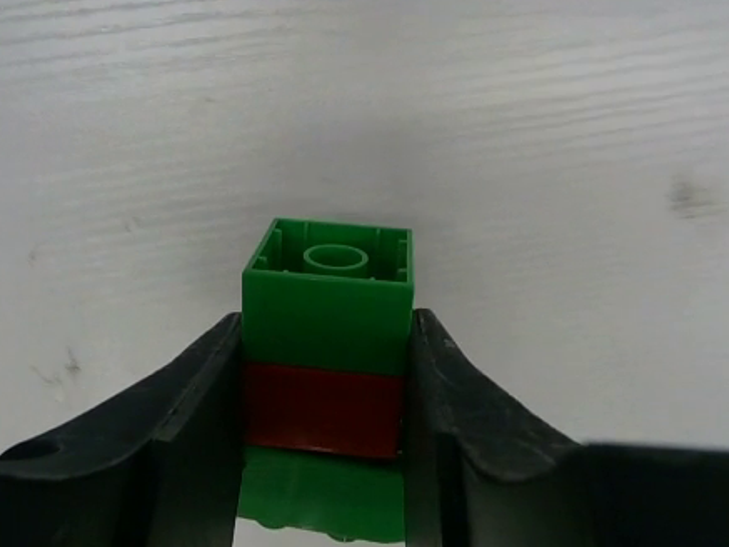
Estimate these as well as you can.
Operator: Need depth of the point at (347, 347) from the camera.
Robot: ~12.2 centimetres.
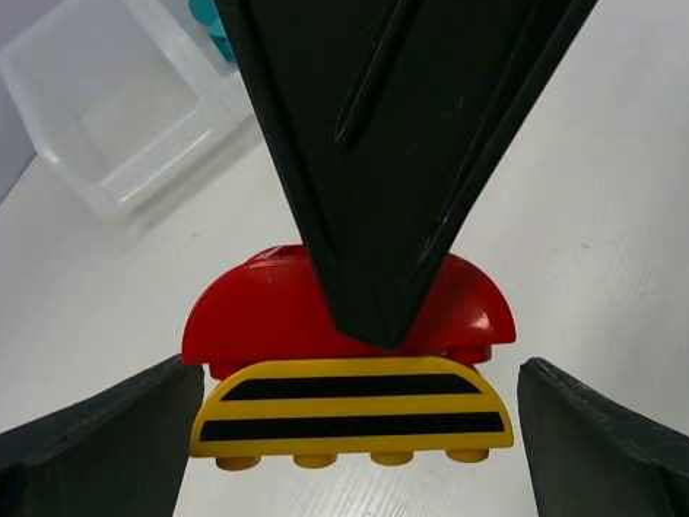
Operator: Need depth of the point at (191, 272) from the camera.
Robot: ~41.3 centimetres.
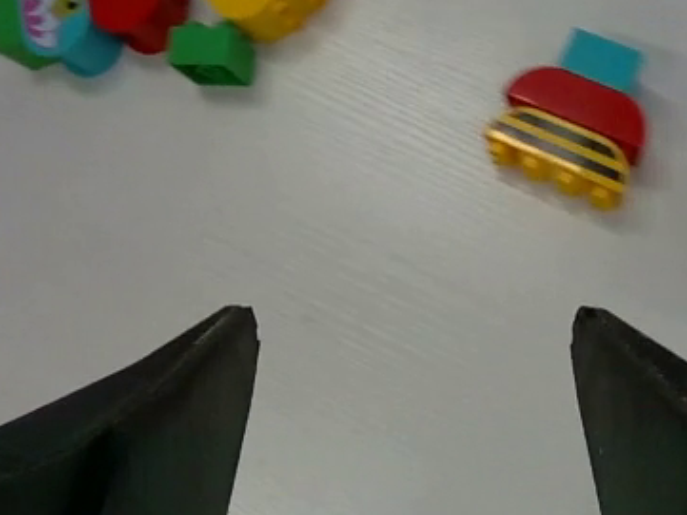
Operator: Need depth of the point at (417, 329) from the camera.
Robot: ~34.1 centimetres.
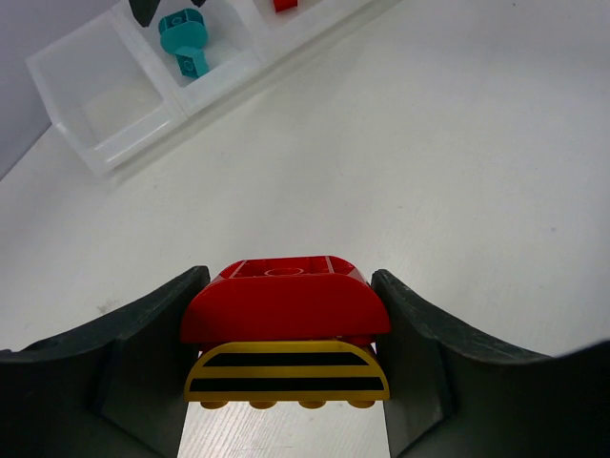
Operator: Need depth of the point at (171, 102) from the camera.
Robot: ~40.4 centimetres.
